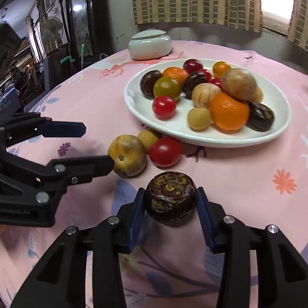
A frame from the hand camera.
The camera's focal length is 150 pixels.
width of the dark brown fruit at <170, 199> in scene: 4.1 cm
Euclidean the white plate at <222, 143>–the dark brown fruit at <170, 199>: 6.6 cm
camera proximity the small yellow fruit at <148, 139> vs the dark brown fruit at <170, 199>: the dark brown fruit
